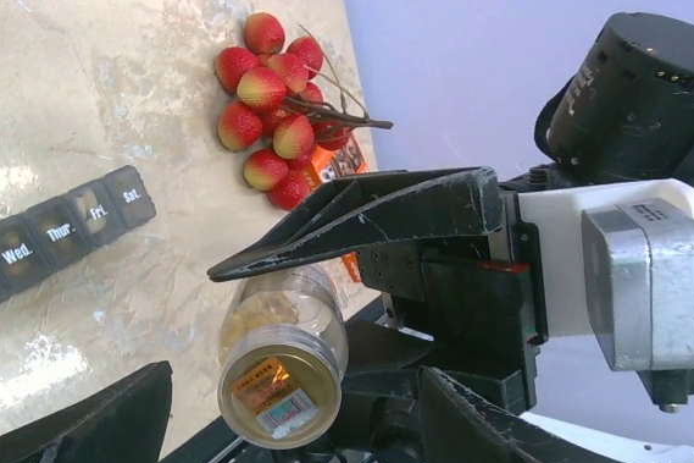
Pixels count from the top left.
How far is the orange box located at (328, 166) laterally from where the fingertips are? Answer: Close to 21 mm right.
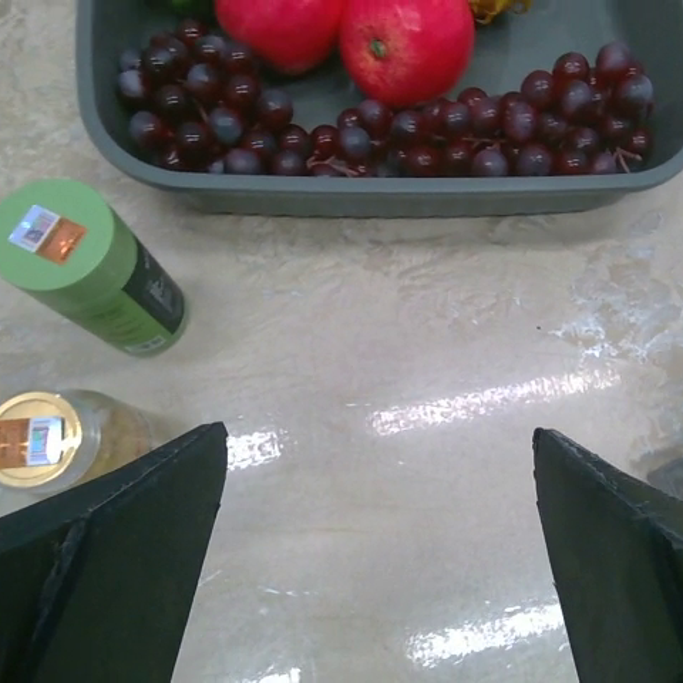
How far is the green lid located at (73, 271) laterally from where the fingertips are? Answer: Close to 123 mm left.
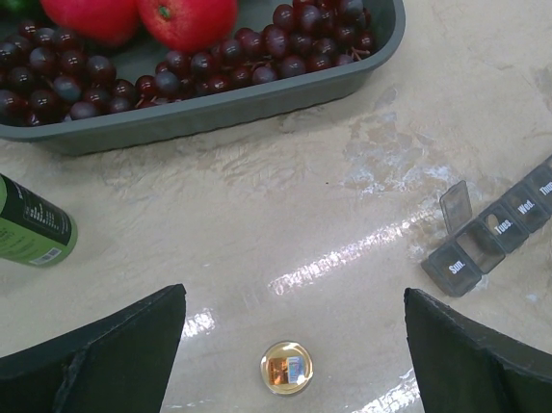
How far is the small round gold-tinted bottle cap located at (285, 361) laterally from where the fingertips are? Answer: Close to 12 mm left.
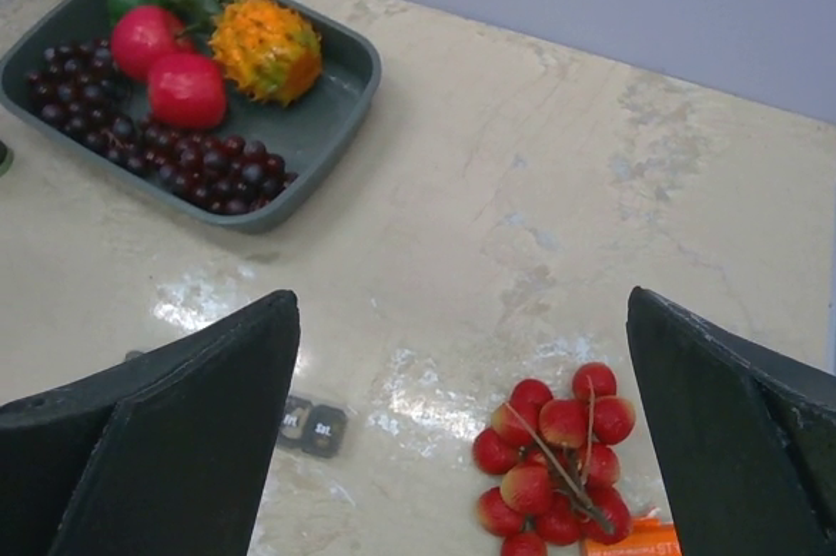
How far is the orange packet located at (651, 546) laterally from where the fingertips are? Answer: Close to 143 mm right.
